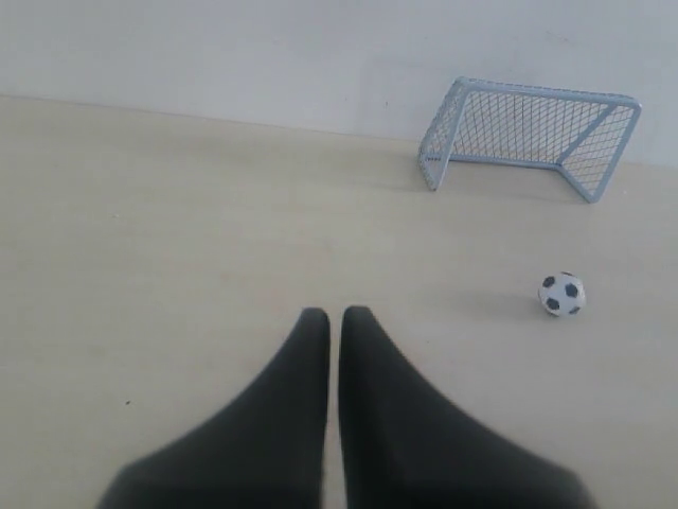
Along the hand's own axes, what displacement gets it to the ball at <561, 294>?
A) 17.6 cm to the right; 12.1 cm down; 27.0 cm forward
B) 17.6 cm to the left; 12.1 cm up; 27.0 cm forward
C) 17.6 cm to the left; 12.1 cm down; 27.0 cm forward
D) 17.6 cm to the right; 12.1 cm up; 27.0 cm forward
A) 17.6 cm to the right; 12.1 cm down; 27.0 cm forward
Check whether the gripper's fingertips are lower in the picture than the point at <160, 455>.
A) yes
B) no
B) no
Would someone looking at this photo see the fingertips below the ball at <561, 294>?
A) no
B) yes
B) yes
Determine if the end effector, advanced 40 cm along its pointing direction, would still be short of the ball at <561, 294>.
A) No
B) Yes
A) No
